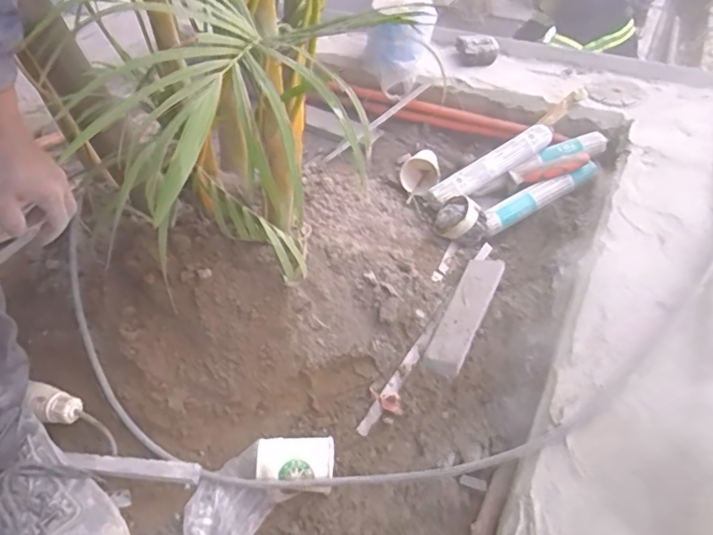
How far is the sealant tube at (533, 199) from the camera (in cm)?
103.7
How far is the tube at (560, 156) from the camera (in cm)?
105.7
